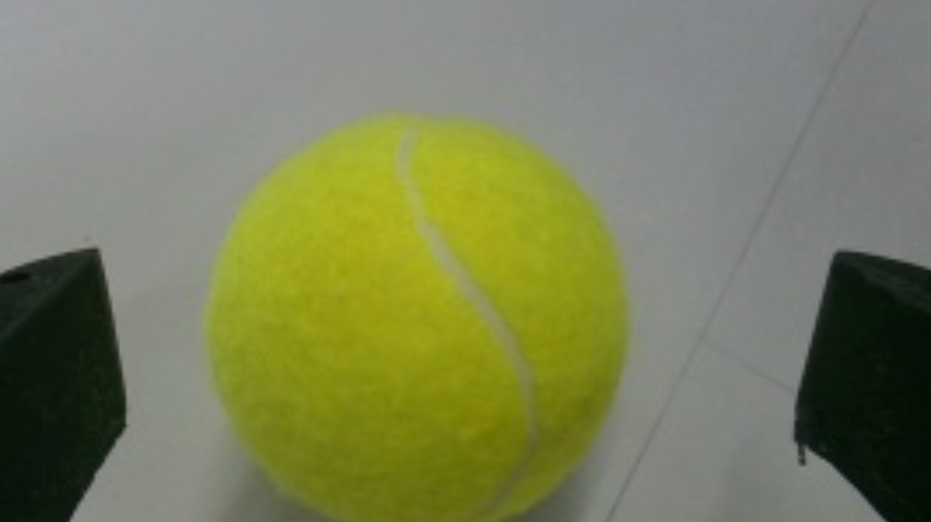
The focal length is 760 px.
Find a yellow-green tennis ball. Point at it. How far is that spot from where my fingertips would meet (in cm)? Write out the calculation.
Where the fingertips would meet: pixel (445, 317), depth ≈ 10.8 cm
Yellow-green tennis ball: pixel (421, 313), depth ≈ 9.2 cm
Ahead = object depth - fingertip depth = 9.2 - 10.8 = -1.6 cm
Right of the fingertips ≈ -0.4 cm
Down from the fingertips ≈ 0.0 cm
Straight-line distance = √(ahead² + right² + down²) = √((-1.6)² + (-0.4)² + 0.0²) = 1.6 cm
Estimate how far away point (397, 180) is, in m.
0.096
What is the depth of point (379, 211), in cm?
9.4
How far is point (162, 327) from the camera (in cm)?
15.7
